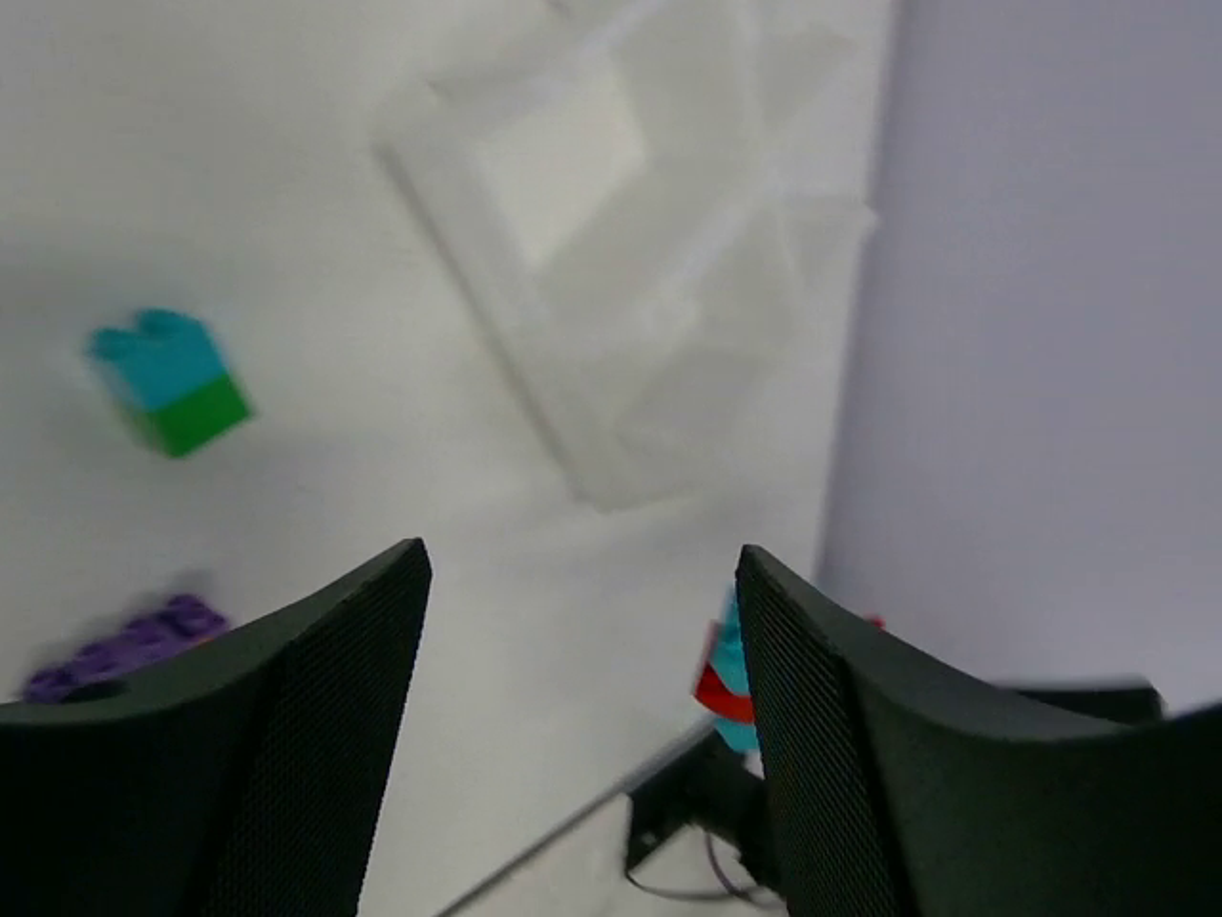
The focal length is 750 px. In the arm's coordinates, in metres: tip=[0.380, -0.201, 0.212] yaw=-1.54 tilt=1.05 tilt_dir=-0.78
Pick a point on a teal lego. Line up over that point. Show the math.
Teal lego: at (167, 377)
Going straight down, the gripper lands at: (197, 435)
Error right in the image ≈ -0.007 m
Error up in the image ≈ 0.021 m
Image right, in the arm's axes = (cos(yaw), sin(yaw)) = (cos(-1.54), sin(-1.54)) = (0.031, -1.000)
Image up, in the arm's axes = (-sin(yaw), cos(yaw)) = (1.000, 0.031)
Move = error right × image right + error up × image up = -0.007 × (0.031, -1.000) + 0.021 × (1.000, 0.031) = (0.021, 0.008) m
Goal = tip + move = (0.380, -0.201) + (0.021, 0.008) = (0.401, -0.193) m
Distance to move = √(0.021² + 0.008²) = 0.022 m
Lined up to begin with (within 0.02 m)? 0.022 ≥ 0.02, so no
